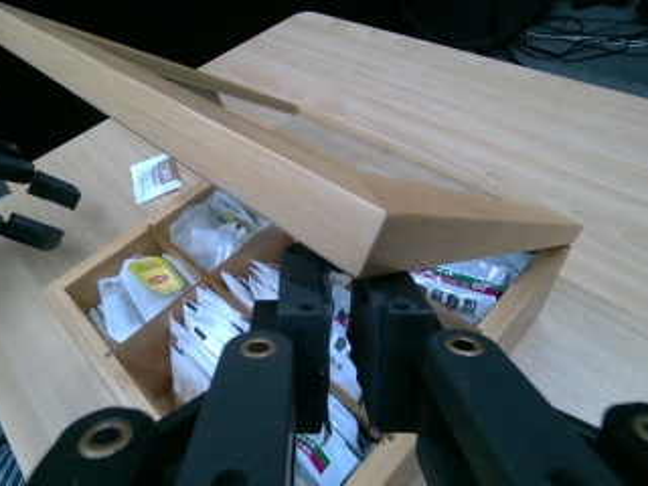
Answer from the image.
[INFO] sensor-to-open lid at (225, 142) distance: 9.5 cm
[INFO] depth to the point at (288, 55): 59.3 cm
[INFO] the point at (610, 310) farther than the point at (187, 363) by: 6.7 cm
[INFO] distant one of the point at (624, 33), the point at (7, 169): the point at (624, 33)
